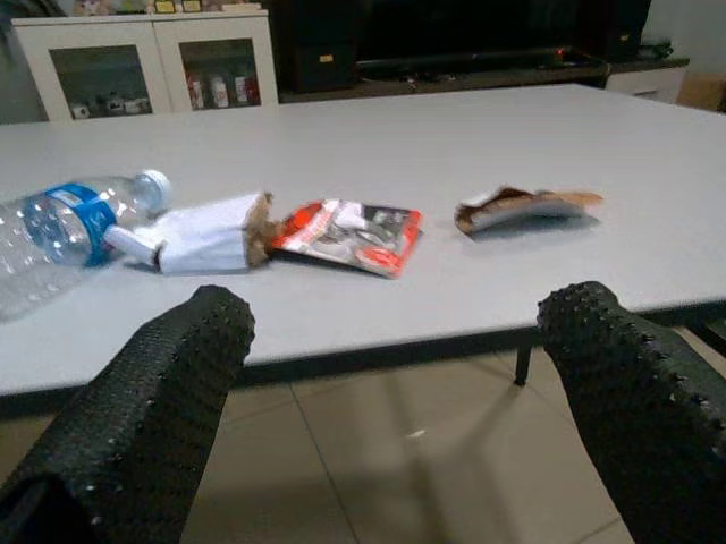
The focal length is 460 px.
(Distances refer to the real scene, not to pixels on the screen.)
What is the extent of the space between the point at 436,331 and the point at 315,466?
784 millimetres

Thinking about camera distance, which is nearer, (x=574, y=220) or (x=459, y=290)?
(x=459, y=290)

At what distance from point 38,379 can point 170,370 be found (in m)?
0.179

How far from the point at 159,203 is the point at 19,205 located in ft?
0.299

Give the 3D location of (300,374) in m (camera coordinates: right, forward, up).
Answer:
(-0.027, 0.215, -0.052)

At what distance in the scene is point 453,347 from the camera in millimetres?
220

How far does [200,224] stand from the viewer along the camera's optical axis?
272 mm

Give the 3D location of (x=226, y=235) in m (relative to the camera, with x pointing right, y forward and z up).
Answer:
(-0.075, 0.262, 0.016)

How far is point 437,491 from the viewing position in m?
0.830

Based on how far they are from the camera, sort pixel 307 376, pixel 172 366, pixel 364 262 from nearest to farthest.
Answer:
pixel 172 366 < pixel 307 376 < pixel 364 262

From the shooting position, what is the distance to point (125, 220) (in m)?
0.310

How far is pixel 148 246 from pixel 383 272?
0.139m

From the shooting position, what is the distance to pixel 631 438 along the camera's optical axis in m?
0.070

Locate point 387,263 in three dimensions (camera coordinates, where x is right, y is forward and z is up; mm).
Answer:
(17, 269, 0)

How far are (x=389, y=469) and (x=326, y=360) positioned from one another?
75.7cm

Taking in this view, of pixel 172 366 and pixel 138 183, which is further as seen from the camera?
pixel 138 183

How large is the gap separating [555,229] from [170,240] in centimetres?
24.6

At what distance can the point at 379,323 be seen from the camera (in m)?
0.227

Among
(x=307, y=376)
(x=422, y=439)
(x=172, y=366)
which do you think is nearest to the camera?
(x=172, y=366)

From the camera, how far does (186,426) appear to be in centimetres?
7.0

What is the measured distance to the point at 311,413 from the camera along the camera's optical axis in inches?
40.46

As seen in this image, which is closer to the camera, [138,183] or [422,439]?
[138,183]

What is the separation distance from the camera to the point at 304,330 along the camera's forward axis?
0.737 feet
